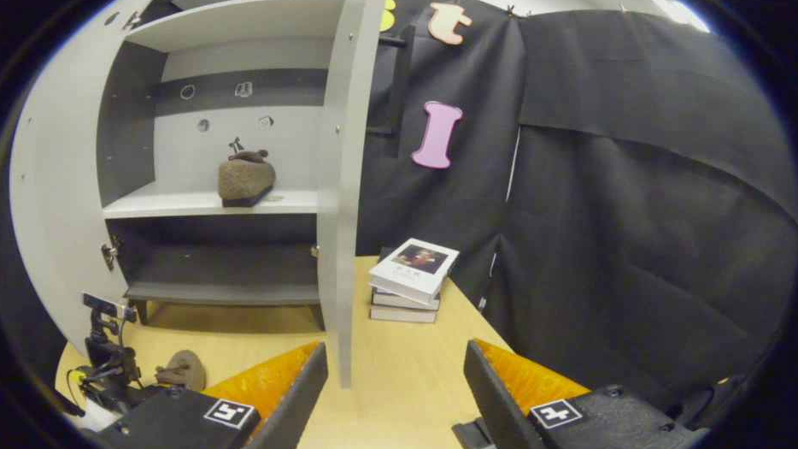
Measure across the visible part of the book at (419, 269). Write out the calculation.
Real span ≈ 17.8 cm
Endpoints: (385, 257), (444, 279)
Span in the image = √((444 − 385)² + (279 − 257)²) = 63 px
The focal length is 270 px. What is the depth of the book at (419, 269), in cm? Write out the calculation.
Distance = focal length × real span ÷ span in the image = 270 × 17.8 ÷ 63 = 76.3 cm
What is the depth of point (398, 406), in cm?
39.8
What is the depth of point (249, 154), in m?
0.442
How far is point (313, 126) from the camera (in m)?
0.638
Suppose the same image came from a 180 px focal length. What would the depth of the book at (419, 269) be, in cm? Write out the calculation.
Distance = focal length × real span ÷ span in the image = 180 × 17.8 ÷ 63 = 50.9 cm
